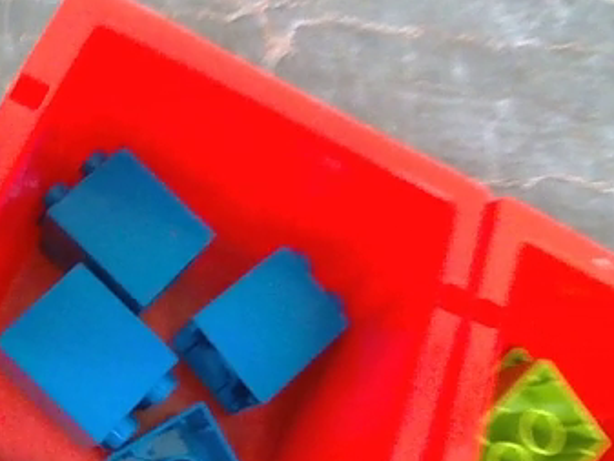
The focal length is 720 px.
Prompt: Suppose the blue lego at (268, 325) gets packed so it sits right over the lime green plastic brick at (543, 441). In the photo, does the blue lego at (268, 325) move left or right?
Response: right

Prompt: If the blue lego at (268, 325) were pushed directly away from the lime green plastic brick at (543, 441), would it move to the left or right in the image?
Response: left

